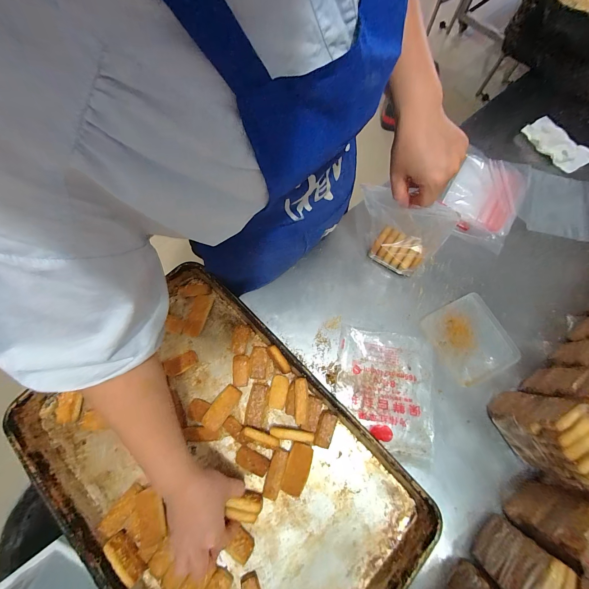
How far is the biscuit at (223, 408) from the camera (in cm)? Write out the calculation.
Edge pixels: (236, 388), (205, 428)
Real size: about 8.6 cm
Size in pixels = sqrt((236 - 205)^2 + (428 - 388)^2) = 51 px
Focal length: about 270 px
Depth = focal length * real size / size in pixels = 270 * 8.6 / 51 = 45.5 cm
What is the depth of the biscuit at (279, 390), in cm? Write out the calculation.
Edge pixels: (281, 374), (275, 409)
Real size: about 6.2 cm
Size in pixels = sqrt((281 - 275)^2 + (409 - 374)^2) = 36 px
Depth = focal length * real size / size in pixels = 270 * 6.2 / 36 = 46.5 cm
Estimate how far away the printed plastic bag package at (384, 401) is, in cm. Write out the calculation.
Edge pixels: (397, 334), (397, 458)
Real size: about 22.4 cm
Size in pixels = 458 - 334 = 124 px
Depth = focal length * real size / size in pixels = 270 * 22.4 / 124 = 48.8 cm
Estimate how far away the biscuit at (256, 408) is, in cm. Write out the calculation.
Edge pixels: (263, 383), (252, 427)
Real size: about 7.8 cm
Size in pixels = sqrt((263 - 252)^2 + (427 - 383)^2) = 45 px
Depth = focal length * real size / size in pixels = 270 * 7.8 / 45 = 46.8 cm
